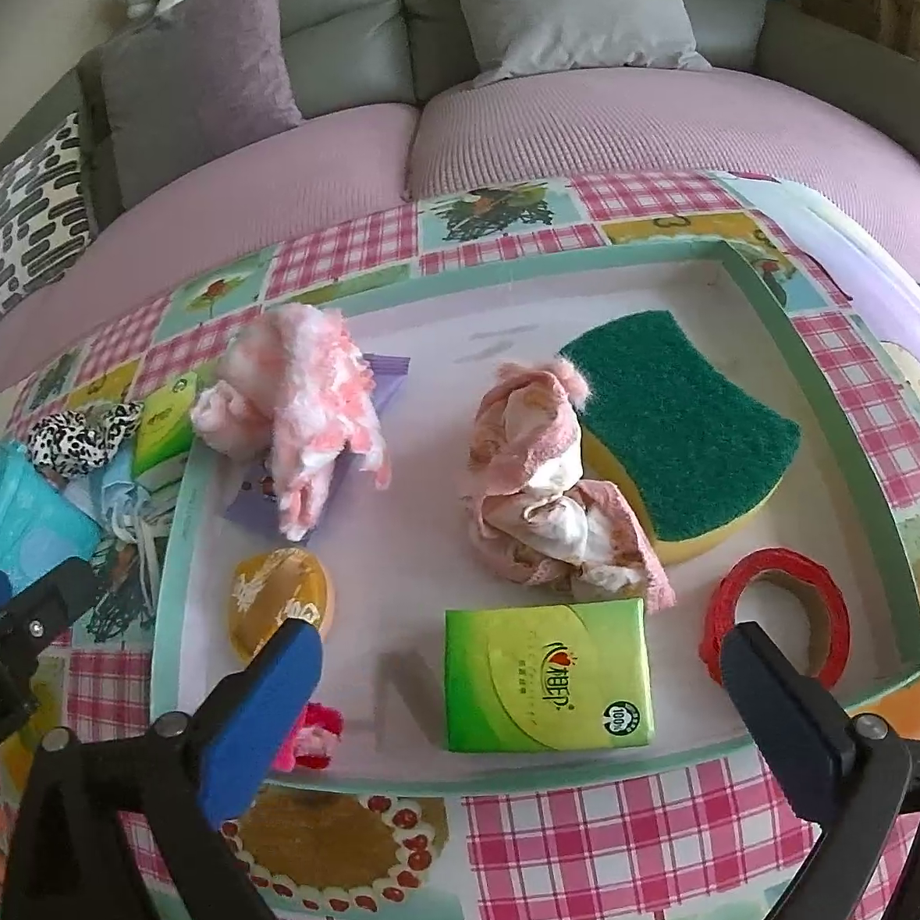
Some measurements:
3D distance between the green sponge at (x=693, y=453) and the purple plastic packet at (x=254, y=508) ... 19 centimetres
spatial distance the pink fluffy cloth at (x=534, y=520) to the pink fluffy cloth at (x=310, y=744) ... 11 centimetres
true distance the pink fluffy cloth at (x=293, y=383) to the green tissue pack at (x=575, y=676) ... 13 centimetres
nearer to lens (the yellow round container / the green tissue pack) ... the green tissue pack
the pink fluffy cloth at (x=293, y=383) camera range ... 15 centimetres
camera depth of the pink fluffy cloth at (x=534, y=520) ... 15 centimetres
